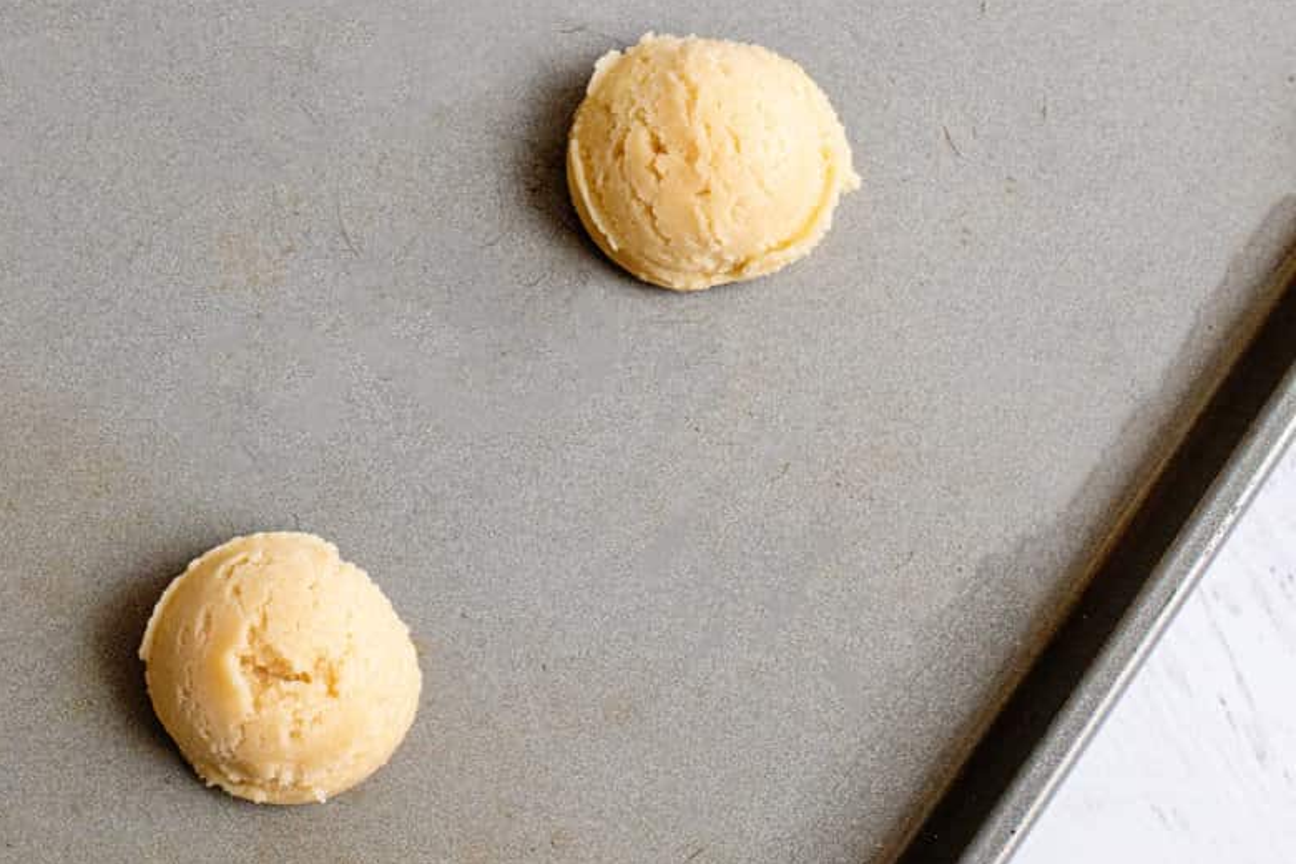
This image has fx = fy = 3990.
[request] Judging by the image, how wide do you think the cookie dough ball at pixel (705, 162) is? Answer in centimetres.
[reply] approximately 4.2cm
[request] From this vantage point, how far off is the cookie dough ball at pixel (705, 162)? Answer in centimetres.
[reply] approximately 57.5cm
